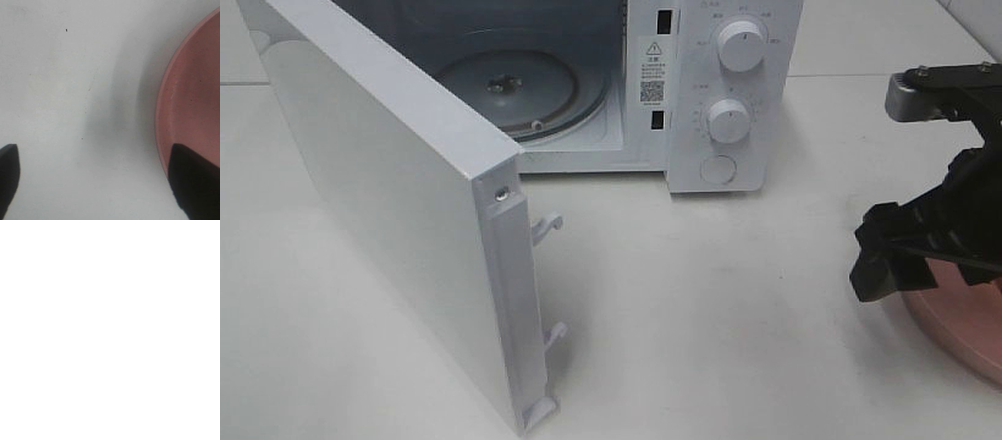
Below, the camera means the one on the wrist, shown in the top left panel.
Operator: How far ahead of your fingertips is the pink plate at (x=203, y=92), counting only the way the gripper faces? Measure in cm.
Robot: 9.0 cm
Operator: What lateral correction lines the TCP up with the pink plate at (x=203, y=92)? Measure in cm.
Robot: 9.9 cm right
